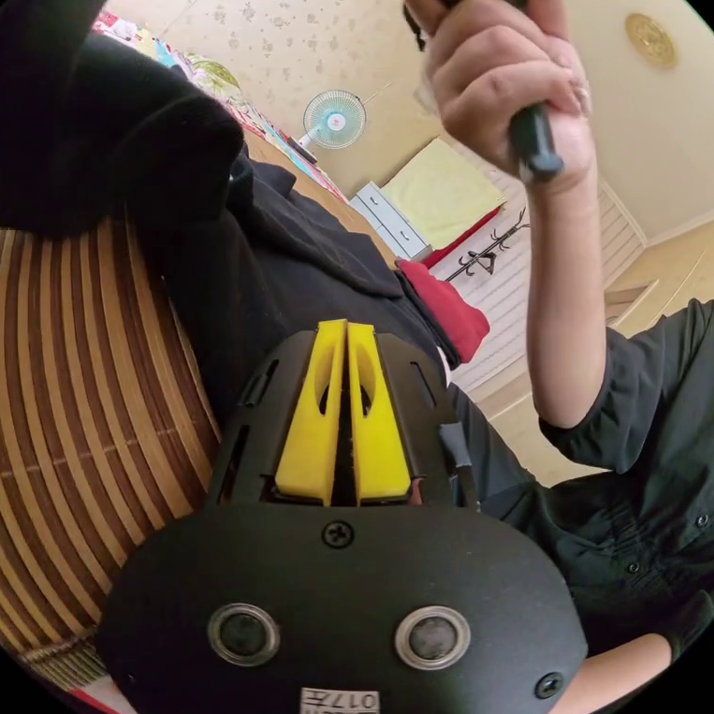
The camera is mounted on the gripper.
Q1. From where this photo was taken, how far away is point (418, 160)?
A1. 106.7 inches

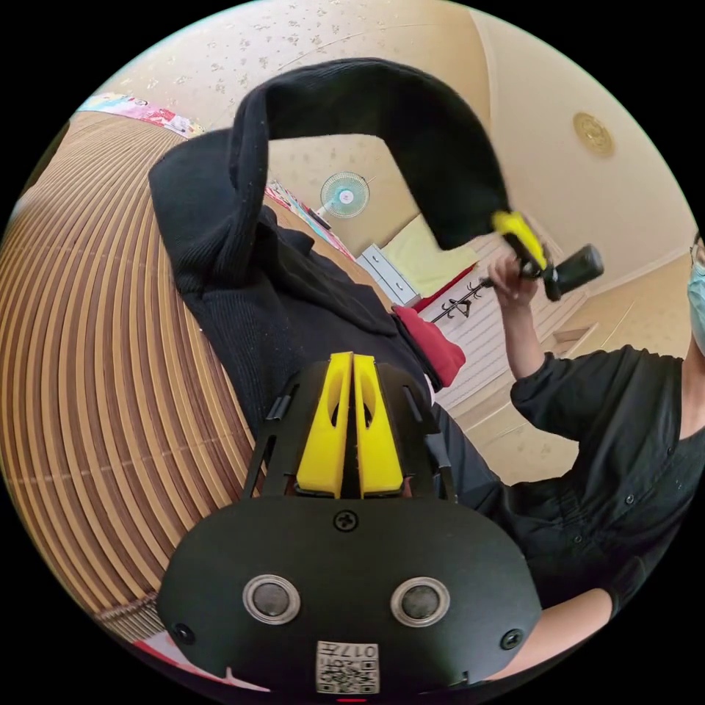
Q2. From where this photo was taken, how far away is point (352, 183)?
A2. 60.4 inches

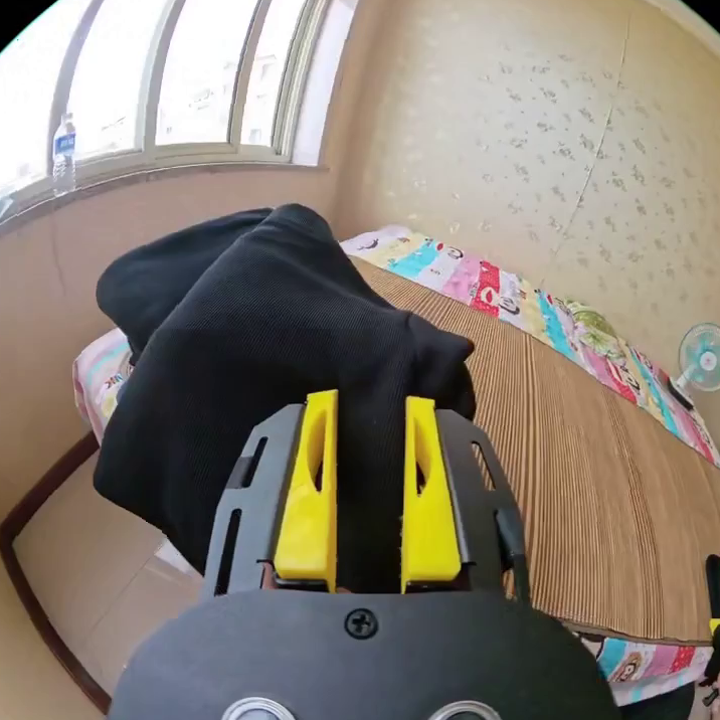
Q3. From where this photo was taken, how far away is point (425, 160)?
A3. 68.4 inches

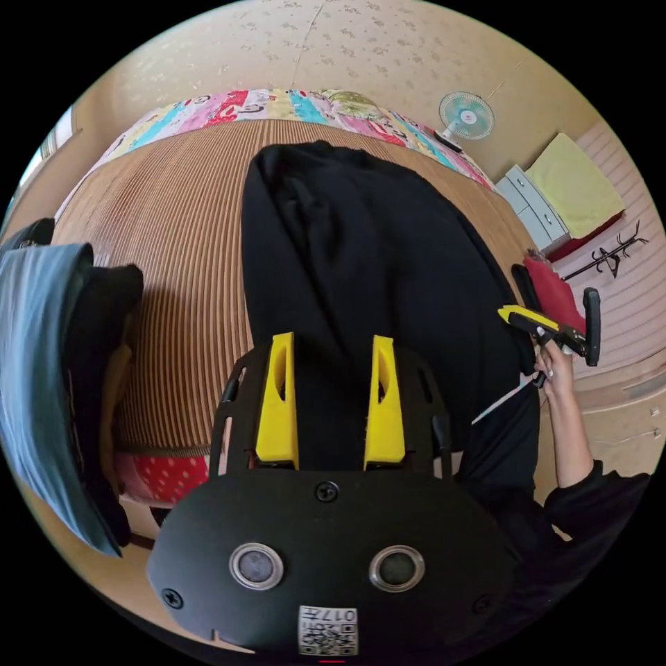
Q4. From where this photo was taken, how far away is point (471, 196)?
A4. 26.8 inches

